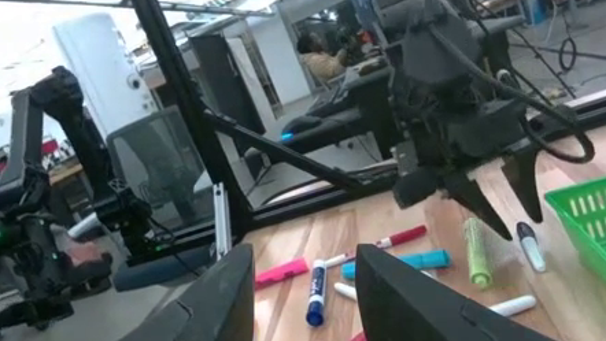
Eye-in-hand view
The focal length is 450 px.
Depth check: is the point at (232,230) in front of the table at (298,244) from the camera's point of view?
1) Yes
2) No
2
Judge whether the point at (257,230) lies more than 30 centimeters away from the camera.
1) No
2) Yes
2
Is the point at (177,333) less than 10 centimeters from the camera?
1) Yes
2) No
1
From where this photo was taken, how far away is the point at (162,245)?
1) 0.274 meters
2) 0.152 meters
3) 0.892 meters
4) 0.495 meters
3
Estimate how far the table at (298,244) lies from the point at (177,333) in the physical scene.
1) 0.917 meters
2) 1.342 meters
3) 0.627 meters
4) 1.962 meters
3
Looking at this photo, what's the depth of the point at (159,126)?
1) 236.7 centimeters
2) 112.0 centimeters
1
